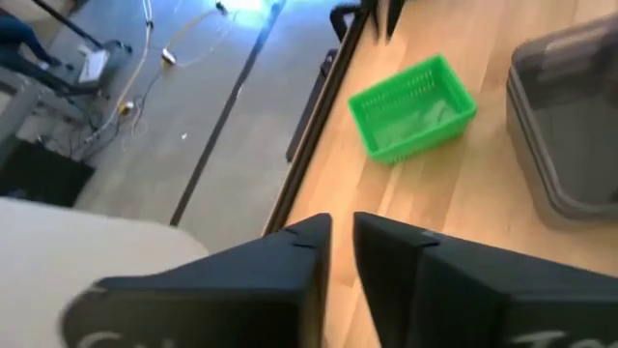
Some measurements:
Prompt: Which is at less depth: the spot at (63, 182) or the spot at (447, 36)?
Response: spot at (447, 36)

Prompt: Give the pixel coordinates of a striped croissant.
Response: no striped croissant visible

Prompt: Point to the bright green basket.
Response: (413, 106)

